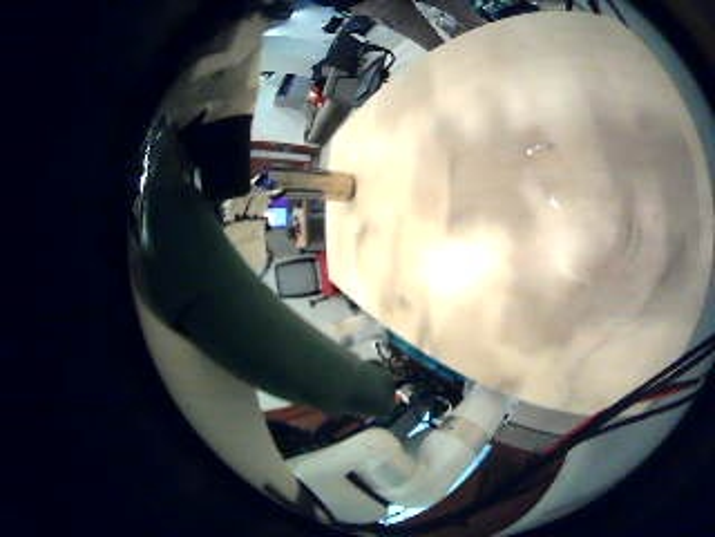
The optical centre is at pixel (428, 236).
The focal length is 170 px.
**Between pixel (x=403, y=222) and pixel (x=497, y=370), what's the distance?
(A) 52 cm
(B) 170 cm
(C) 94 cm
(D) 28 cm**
D

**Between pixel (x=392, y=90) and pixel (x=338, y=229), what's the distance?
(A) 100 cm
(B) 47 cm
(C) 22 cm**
B

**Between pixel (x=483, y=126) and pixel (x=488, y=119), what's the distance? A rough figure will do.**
1 cm

